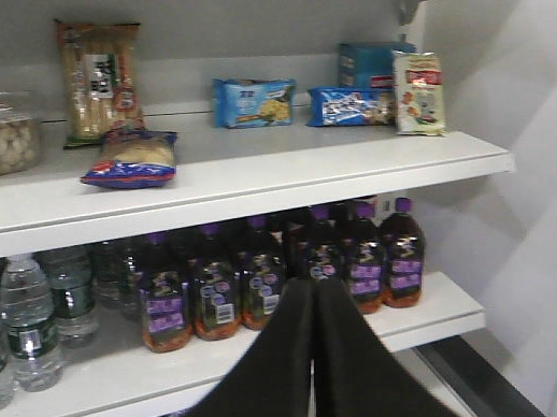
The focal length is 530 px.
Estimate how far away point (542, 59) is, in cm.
108.0
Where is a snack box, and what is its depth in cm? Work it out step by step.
Location: (365, 62)
Edge pixels: (376, 42), (376, 87)
Size in the image = 87 - 42 = 45 px
Real size ≈ 9.3 cm
Distance = focal length * real size / size in the image = 530 * 9.3 / 45 = 109.5 cm
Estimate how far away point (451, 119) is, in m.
1.34
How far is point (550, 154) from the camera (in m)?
1.10
